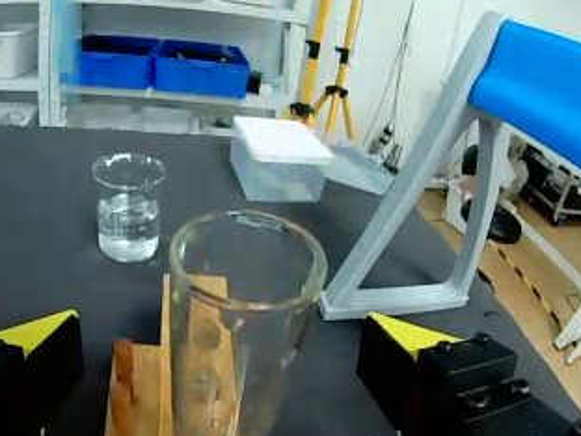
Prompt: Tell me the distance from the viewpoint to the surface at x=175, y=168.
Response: Roughly 51.1 cm from the viewpoint.

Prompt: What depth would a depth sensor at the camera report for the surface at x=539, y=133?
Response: 19.3 cm or so.

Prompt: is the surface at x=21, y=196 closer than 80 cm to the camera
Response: Yes

